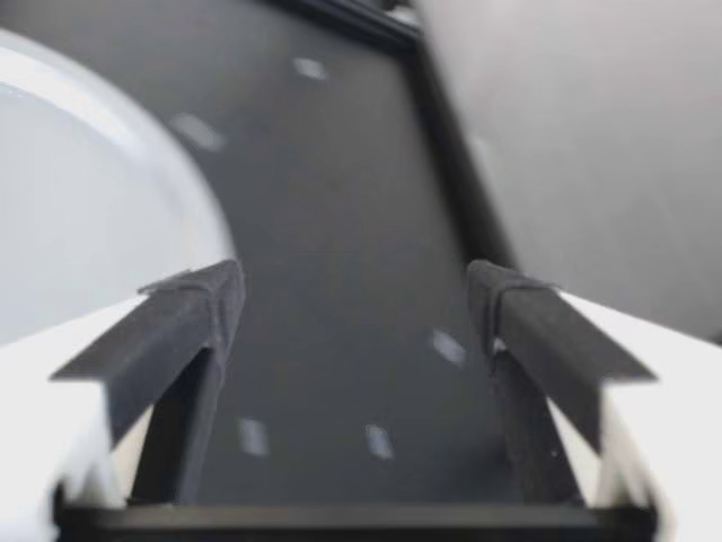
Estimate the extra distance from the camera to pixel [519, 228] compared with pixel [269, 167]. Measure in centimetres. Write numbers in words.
ten centimetres
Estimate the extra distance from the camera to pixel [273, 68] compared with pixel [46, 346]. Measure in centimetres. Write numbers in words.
fifty-one centimetres
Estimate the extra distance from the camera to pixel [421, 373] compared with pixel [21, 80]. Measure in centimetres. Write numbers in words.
eight centimetres
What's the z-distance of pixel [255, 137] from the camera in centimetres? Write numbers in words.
fifty-two centimetres
